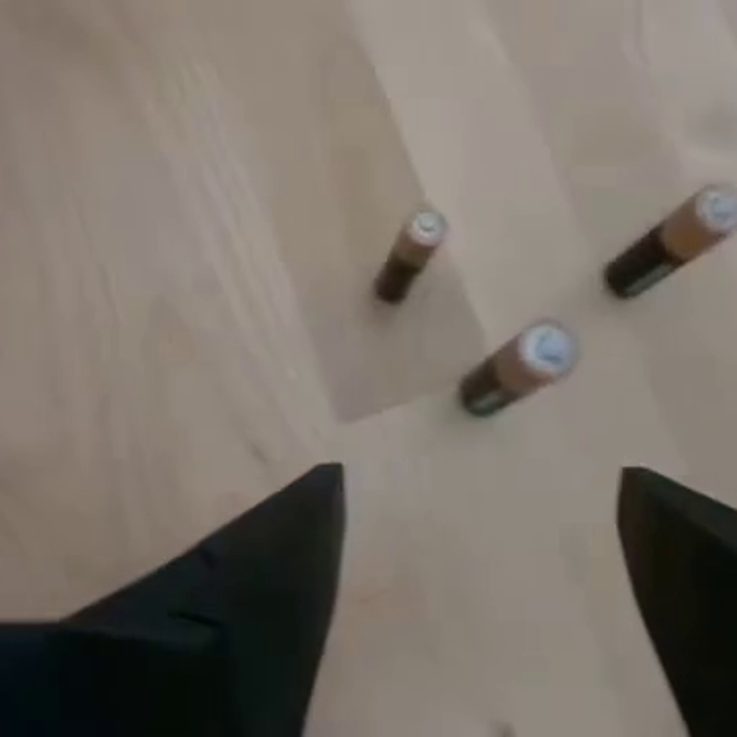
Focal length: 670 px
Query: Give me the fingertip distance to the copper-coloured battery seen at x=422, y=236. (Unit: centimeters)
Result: ~6.4 centimeters
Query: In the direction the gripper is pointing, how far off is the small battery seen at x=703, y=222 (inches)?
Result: ~2.7 inches
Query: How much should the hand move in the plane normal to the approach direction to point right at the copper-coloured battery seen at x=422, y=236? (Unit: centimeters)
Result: 1.1 centimeters left, 3.2 centimeters up
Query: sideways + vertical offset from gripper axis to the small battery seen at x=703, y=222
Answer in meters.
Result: 0.057 meters right, 0.034 meters up
